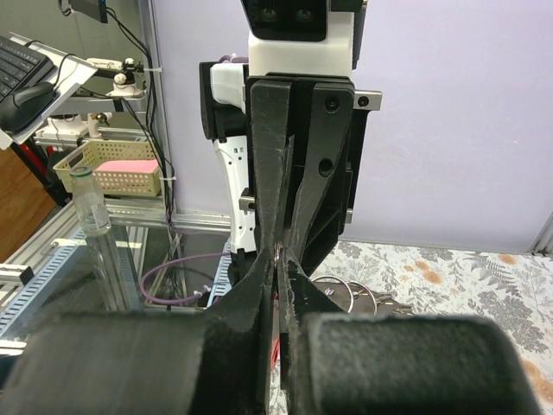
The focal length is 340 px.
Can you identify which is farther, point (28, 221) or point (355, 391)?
point (28, 221)

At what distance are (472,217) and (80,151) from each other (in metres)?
1.173

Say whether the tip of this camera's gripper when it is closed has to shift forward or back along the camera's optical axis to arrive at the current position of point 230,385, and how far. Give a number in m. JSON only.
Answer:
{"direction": "back", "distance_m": 0.107}

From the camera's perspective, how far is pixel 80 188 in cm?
75.1

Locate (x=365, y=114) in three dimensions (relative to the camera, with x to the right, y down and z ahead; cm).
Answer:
(4.9, -5.6, 19.4)

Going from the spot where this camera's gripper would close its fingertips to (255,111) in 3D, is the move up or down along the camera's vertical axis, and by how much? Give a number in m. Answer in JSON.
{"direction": "up", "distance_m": 0.071}

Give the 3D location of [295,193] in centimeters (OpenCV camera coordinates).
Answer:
(0.9, -1.0, 18.6)

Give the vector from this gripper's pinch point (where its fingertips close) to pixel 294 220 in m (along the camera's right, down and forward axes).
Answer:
(0.008, -0.014, 0.027)

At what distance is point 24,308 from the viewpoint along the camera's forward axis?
628 millimetres

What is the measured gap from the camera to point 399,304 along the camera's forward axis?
0.695 metres

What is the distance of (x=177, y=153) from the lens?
2.742ft

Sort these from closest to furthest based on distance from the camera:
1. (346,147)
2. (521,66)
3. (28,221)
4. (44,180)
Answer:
(346,147) < (521,66) < (44,180) < (28,221)

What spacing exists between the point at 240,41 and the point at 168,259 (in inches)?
19.77

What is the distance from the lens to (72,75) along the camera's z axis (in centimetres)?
56.5

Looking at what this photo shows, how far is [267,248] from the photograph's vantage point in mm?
143

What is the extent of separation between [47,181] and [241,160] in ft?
4.724

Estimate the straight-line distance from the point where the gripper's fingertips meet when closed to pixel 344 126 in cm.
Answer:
7.3

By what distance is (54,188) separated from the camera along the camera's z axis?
1.579 metres

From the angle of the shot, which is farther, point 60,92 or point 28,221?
point 28,221

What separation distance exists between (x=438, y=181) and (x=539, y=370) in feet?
1.438

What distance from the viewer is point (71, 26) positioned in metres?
2.119

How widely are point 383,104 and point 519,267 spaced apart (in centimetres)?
52.3

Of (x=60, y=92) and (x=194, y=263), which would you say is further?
(x=194, y=263)

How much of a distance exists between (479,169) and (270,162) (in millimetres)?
807

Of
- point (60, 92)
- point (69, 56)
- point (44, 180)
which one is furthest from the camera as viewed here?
point (44, 180)

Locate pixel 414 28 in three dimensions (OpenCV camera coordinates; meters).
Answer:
(0.266, -0.361, 0.662)

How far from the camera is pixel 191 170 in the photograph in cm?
86.0
